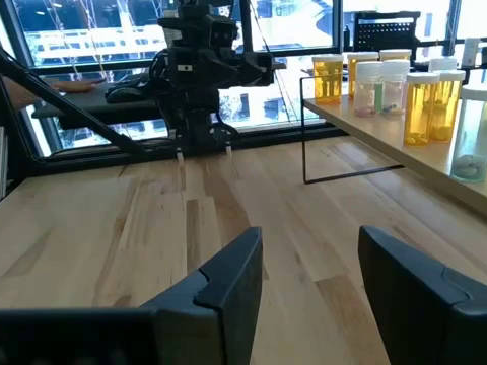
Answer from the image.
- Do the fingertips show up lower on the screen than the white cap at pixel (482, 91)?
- yes
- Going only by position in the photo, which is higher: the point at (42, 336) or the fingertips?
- the fingertips
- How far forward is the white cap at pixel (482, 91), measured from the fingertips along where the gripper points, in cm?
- 10.7cm
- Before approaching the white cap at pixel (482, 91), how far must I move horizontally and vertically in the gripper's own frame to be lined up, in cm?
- 10.7cm to the right; 3.9cm up
